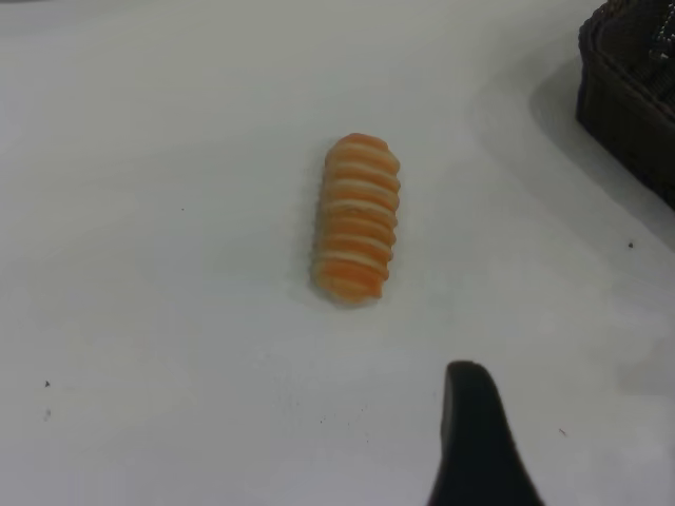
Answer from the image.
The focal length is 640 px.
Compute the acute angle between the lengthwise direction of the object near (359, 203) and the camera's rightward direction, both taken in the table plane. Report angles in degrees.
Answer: 84
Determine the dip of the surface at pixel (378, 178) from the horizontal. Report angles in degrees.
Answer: 19
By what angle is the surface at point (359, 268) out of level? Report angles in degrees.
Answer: 18
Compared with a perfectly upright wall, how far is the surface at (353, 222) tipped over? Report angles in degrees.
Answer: 85
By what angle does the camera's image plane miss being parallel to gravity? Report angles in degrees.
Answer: 63
